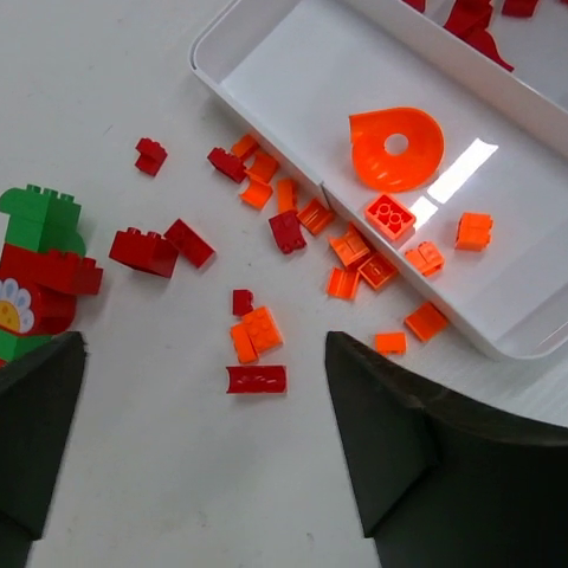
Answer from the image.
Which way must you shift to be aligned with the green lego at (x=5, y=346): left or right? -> left
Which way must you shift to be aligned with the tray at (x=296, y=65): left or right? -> right
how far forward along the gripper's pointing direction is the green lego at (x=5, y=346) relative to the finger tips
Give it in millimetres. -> 85 mm
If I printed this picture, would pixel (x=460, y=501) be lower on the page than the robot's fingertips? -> yes
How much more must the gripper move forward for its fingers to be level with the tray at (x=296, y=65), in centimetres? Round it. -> 23 cm
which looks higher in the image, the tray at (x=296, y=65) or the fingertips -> the tray at (x=296, y=65)
